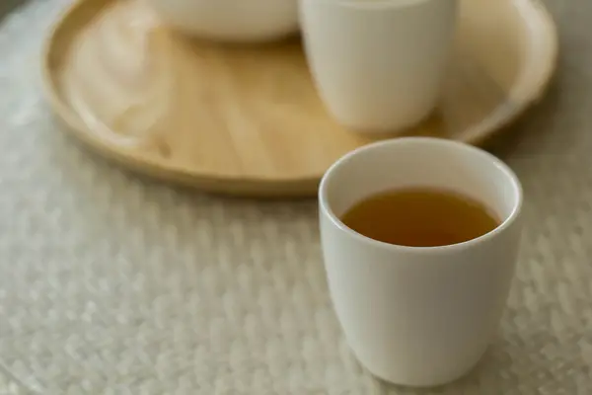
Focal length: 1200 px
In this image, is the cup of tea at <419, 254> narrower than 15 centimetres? Yes.
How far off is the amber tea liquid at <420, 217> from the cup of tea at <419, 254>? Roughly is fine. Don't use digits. Six centimetres.
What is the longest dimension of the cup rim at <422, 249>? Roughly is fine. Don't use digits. Seven centimetres.
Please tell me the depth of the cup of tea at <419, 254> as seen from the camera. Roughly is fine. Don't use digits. Forty-one centimetres.
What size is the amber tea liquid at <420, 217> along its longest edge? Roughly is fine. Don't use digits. Six centimetres.
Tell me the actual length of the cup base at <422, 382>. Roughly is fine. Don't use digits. Four centimetres.
